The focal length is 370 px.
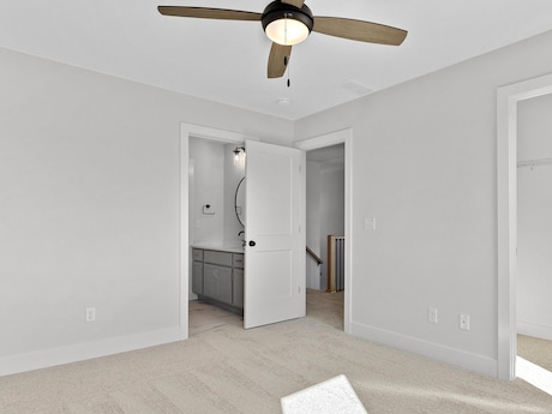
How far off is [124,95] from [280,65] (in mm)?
1824

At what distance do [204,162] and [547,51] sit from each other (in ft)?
14.6

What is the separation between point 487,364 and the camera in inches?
105

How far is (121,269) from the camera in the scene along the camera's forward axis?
3421mm

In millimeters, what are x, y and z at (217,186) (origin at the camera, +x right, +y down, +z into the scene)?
(-913, -314, 5927)

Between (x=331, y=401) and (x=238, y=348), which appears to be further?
(x=238, y=348)

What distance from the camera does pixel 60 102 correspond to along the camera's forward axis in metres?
3.20

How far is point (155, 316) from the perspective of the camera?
358cm

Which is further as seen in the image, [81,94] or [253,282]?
[253,282]

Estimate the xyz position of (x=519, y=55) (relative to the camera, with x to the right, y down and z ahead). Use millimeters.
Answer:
(1796, -1111, 2648)

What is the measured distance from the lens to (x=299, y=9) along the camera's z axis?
189 centimetres

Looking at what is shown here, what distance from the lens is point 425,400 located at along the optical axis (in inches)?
90.1

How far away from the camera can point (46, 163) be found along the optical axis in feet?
10.2

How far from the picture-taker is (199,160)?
573cm

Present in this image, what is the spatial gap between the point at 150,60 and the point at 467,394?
347 centimetres

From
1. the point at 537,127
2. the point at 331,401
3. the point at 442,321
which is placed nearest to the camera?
the point at 331,401

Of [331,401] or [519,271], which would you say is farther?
[519,271]

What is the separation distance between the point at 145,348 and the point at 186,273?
2.61 ft

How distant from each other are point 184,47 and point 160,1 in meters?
0.55

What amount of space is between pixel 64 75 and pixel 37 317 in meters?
2.01

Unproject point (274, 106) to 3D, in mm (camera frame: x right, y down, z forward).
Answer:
(-9, -1132, 4204)

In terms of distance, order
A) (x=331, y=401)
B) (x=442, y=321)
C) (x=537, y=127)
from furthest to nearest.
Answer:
(x=537, y=127)
(x=442, y=321)
(x=331, y=401)

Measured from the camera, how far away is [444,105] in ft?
10.2
